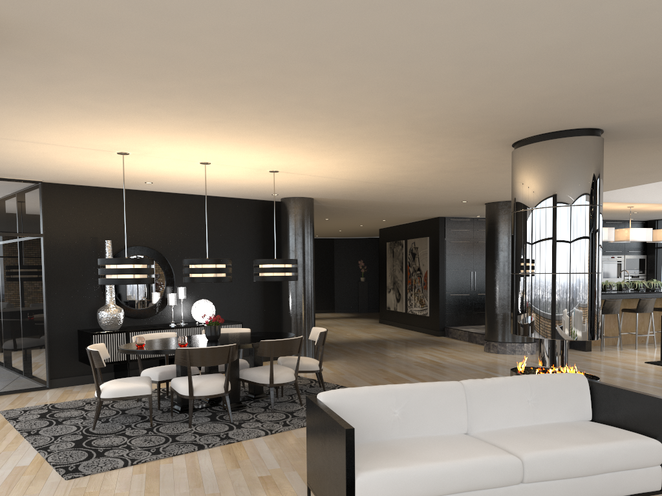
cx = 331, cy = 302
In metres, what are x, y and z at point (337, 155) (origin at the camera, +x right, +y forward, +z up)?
(0.07, 5.99, 1.54)

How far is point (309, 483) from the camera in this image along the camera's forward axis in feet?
11.6

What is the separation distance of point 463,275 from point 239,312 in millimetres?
5949

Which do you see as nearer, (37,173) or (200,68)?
(200,68)

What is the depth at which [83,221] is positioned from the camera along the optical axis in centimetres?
780

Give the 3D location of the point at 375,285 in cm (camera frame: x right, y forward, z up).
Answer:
(164, 2086, 62)

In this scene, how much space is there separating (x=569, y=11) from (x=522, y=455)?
2268 mm

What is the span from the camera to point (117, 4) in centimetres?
256

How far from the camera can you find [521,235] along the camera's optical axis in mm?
5358

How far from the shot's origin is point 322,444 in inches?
128

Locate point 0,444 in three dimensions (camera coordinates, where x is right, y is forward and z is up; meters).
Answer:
(-2.97, 5.13, -1.28)

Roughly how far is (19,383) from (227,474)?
4462mm

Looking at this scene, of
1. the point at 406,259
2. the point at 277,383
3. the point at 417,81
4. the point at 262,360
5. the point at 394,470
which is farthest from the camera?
the point at 406,259

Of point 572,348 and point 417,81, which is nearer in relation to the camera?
point 417,81

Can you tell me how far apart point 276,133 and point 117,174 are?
9.58ft

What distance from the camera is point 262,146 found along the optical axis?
5.49 meters

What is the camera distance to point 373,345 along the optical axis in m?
11.6

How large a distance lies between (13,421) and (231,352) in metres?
2.39

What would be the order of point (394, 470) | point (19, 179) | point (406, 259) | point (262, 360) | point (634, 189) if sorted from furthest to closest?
1. point (406, 259)
2. point (634, 189)
3. point (19, 179)
4. point (262, 360)
5. point (394, 470)

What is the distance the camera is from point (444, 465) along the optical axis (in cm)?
298

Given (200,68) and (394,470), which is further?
(200,68)

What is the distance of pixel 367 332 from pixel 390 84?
10.7 m

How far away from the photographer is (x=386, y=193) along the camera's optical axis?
29.3 ft
